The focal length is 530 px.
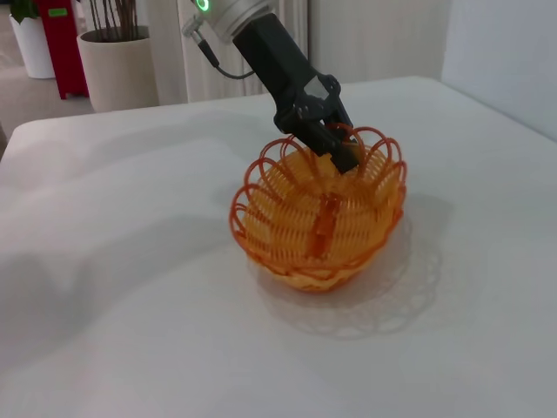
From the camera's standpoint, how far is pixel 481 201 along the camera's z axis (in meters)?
0.47

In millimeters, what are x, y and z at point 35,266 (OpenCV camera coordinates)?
(-186, 43, 398)

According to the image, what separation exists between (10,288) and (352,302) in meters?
0.24

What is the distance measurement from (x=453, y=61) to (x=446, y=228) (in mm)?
421

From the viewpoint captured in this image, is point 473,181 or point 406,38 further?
point 406,38

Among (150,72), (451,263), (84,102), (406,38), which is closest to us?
(451,263)

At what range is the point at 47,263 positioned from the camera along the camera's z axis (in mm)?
402

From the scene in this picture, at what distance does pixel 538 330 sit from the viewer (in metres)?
0.33

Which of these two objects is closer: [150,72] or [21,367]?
[21,367]

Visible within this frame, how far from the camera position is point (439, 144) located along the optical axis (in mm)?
580

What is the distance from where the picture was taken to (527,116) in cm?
64.0

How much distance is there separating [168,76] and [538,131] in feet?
4.74

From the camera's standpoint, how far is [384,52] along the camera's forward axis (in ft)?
4.33

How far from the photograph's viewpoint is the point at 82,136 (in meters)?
0.62

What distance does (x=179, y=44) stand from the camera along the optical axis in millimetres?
1721

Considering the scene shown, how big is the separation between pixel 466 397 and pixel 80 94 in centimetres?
244.4

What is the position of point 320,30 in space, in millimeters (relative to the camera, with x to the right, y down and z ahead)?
(114, -558, 1651)

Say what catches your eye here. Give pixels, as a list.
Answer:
- basket [318, 219]
